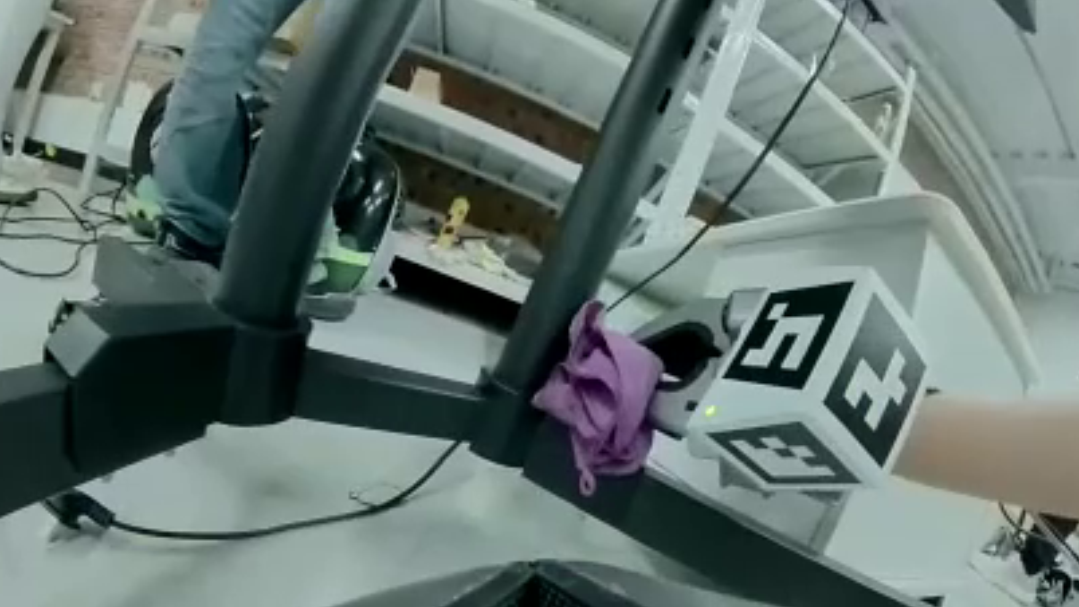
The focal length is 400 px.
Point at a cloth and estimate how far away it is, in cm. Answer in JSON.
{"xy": [599, 390], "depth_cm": 24.7}
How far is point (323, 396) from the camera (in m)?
0.239
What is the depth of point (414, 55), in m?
1.552
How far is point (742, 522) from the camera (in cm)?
26.3
